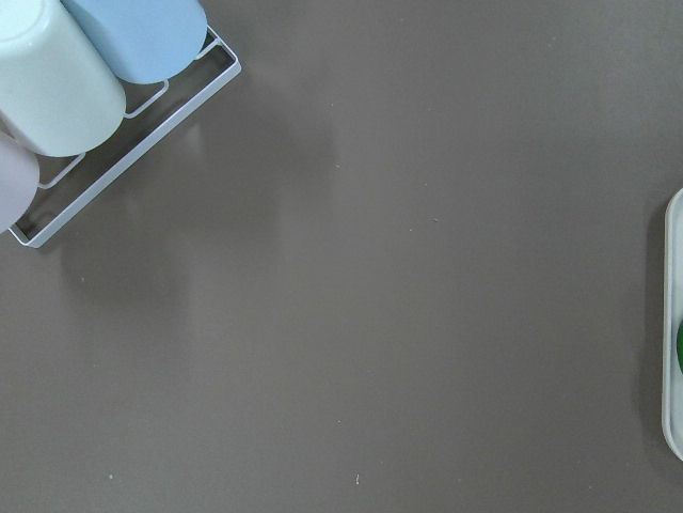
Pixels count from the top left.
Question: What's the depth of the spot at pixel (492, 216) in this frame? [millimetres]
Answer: Around 396 millimetres

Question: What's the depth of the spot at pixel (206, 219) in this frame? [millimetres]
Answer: Around 401 millimetres

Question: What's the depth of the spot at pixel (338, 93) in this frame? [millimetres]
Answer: Around 412 millimetres

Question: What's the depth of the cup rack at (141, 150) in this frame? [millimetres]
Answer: Around 404 millimetres

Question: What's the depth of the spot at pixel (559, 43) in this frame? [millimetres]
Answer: Around 413 millimetres

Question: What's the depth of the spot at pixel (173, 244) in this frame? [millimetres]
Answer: Around 399 millimetres

